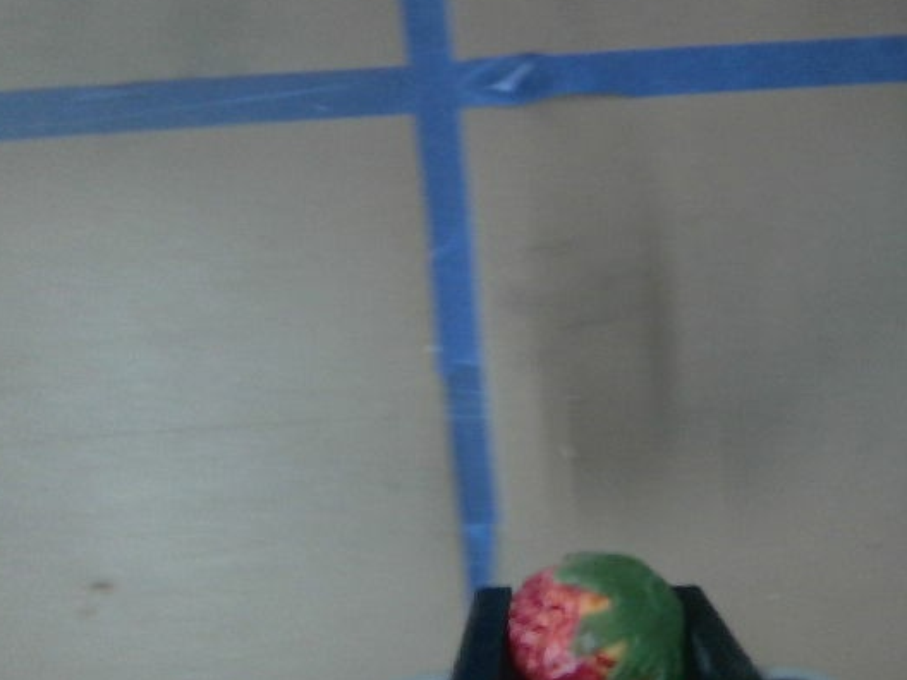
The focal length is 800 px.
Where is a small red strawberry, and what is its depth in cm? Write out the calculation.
Pixel: (596, 620)
Edge pixels: (512, 655), (681, 655)
Apparent size = 681 − 512 = 169 px
Physical size ≈ 2.7 cm
Depth = focal length × physical size / apparent size = 800 × 2.7 / 169 = 12.8 cm
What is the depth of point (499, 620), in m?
0.14
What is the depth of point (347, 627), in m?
0.20
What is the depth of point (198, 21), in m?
0.17
